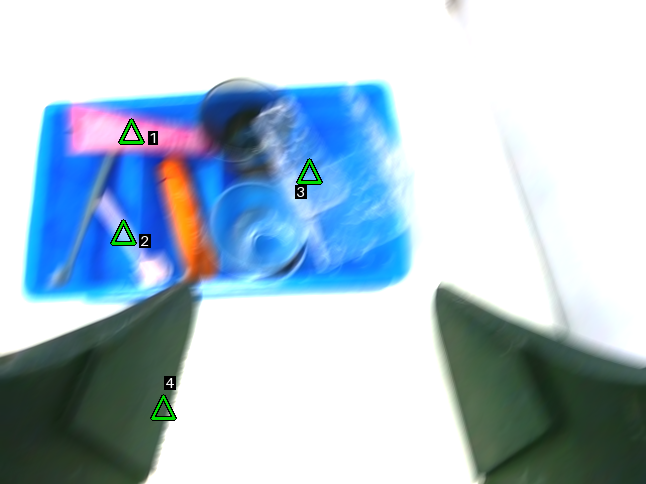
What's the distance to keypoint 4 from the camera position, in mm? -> 118 mm.
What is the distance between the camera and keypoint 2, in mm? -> 389 mm.
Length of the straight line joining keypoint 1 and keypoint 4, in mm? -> 331 mm.
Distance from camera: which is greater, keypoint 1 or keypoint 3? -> Keypoint 1.
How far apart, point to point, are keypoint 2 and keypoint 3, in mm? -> 215 mm.
